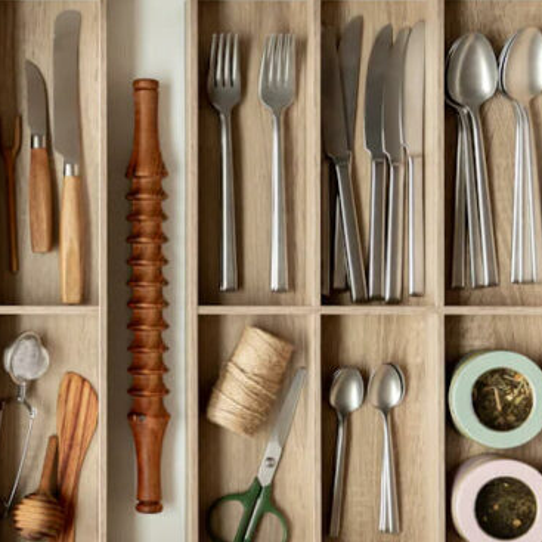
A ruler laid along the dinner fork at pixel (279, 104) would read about 0.20 m.
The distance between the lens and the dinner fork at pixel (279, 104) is 1.30 m.
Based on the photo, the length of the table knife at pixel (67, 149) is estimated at 0.23 m.
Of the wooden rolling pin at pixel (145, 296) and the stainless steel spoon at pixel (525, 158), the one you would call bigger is the wooden rolling pin.
